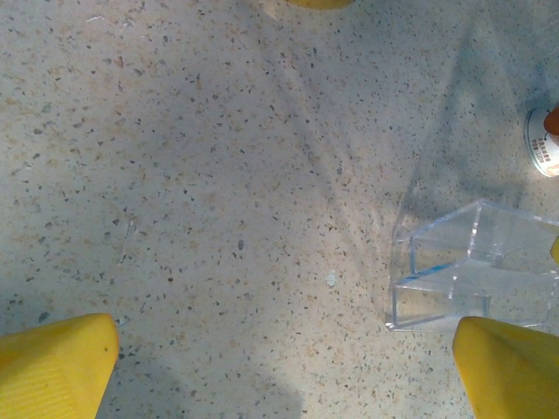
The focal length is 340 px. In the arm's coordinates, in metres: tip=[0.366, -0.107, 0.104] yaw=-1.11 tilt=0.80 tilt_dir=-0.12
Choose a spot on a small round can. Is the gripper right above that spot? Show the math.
Small round can: at (542, 144)
Where the gripper would land: (195, 303)
Offset right in the picture ≈ 0.327 m
Offset up in the picture ≈ 0.138 m
Picture right, in the arm's axes = (cos(yaw), sin(yaw)) = (cos(-1.11), sin(-1.11)) = (0.445, -0.896)
Picture up, in the arm's axes = (-sin(yaw), cos(yaw)) = (0.896, 0.445)
Move = offset right * picture right + offset up * picture up = 0.327 * (0.445, -0.896) + 0.138 * (0.896, 0.445) = (0.269, -0.232) m
Target = tip + move = (0.366, -0.107) + (0.269, -0.232) = (0.635, -0.339) m
Length of the move = sqrt(0.269^2 + (-0.232)^2) = 0.355 m
Lined up (within 0.02 m)? 0.355 >= 0.02, so no
